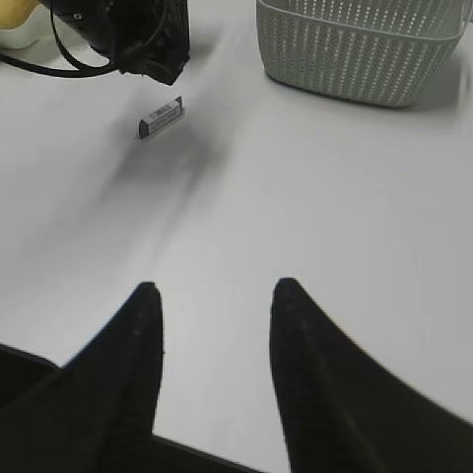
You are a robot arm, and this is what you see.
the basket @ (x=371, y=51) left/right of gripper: right
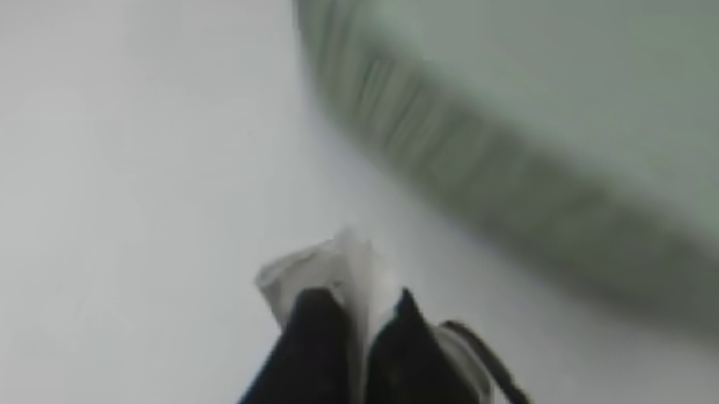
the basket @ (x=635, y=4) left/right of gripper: right
